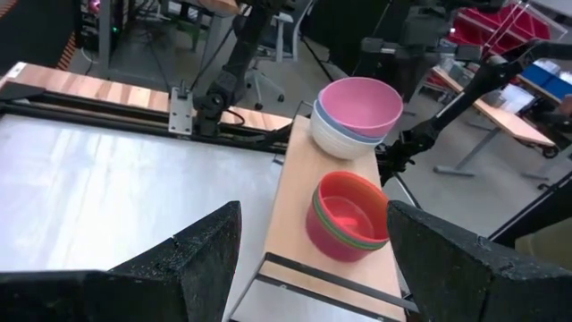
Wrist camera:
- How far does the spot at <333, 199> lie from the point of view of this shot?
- Approximately 17.2 inches.
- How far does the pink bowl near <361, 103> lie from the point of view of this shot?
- Approximately 21.1 inches.
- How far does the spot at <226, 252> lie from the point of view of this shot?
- Approximately 3.4 inches.
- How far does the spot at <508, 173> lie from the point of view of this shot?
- Approximately 158.0 inches.
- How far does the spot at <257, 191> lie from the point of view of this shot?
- Approximately 25.7 inches.
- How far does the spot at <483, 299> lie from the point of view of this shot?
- Approximately 2.4 inches.
